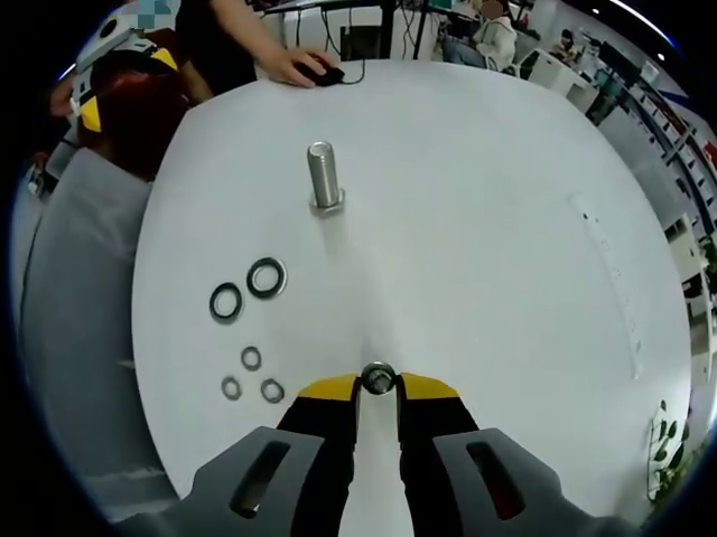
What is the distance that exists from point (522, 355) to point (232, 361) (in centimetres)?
24.0

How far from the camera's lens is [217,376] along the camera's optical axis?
0.152 metres

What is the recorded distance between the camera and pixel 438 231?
0.666ft

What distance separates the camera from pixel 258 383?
15.3 cm

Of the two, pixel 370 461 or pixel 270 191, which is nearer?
pixel 370 461

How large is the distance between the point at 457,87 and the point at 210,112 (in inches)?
18.53

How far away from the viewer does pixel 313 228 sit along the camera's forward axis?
0.201 metres

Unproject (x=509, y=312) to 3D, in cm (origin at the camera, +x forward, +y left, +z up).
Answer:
(17.7, -12.2, -3.5)

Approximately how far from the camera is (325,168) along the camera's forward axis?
0.158 meters

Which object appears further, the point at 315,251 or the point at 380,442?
the point at 315,251

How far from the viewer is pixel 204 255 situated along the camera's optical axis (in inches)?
7.47

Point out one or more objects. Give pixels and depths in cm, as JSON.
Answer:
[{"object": "small bolt", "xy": [378, 379], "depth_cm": 12.0}]

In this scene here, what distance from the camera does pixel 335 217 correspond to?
20.5cm

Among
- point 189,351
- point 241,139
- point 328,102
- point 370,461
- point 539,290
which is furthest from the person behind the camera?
point 328,102

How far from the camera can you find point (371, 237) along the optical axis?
198 mm

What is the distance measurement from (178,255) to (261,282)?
11.2 cm

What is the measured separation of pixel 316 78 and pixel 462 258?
0.372m

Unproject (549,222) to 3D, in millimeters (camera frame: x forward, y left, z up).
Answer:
(217, -215, 60)
